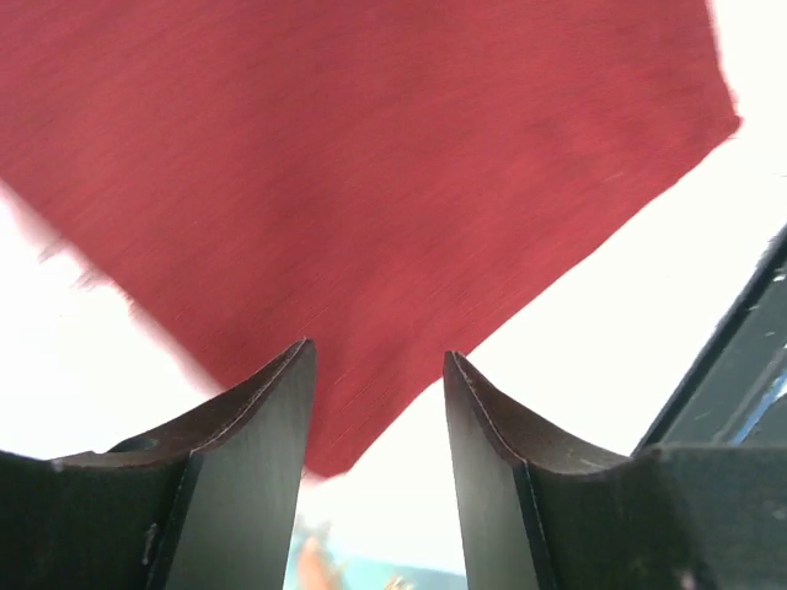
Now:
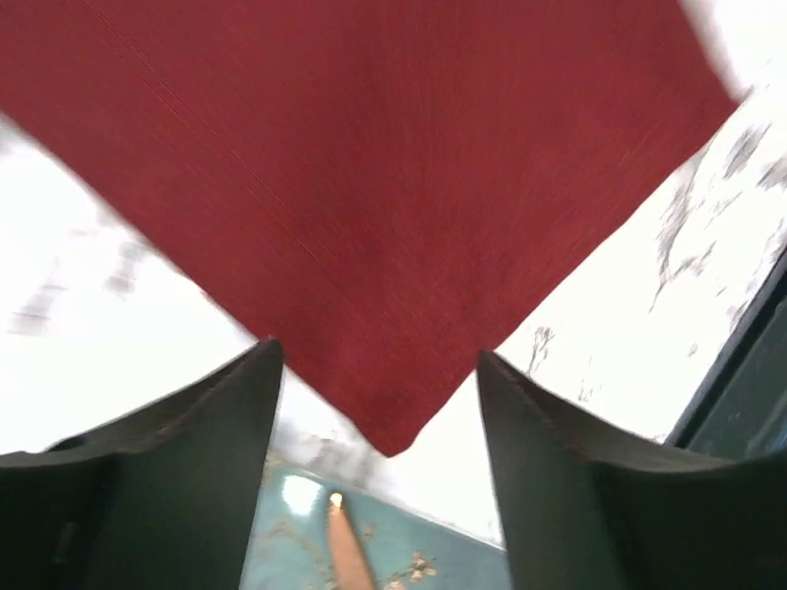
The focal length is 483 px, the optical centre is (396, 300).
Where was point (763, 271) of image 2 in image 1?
[742, 277]
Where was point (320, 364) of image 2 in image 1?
hidden
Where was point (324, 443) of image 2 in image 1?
hidden
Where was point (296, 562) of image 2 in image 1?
out of view
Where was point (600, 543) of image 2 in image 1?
on the gripper
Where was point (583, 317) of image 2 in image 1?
[561, 341]
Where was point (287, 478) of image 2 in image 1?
hidden
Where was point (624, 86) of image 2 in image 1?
[615, 97]
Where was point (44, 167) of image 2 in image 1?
out of view
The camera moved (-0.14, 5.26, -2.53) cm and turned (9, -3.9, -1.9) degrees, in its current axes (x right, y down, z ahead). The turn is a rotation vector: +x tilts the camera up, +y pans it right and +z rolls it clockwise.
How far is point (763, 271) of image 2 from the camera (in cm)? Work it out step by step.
Same point in image 1: (742, 277)
Lens distortion: small
With the camera's turn undone = (742, 277) rotated by (-9, 3.9, 1.9) degrees = (796, 367)
Parallax in y = 367 - 271 = 96 px
Pixels from centre = 367 - 300 = 67 px
Depth = (focal length * move down - pixels from centre * move ahead) / parallax = (483 * 5.26 - 67 * (-2.53)) / 96 = (2540.58 - (-169.51)) / 96 = 2710.09 / 96 = 28.2 cm
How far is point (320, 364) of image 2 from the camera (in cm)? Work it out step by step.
Same point in image 1: hidden, so can't triangulate
Depth by eye: about 22.7 cm
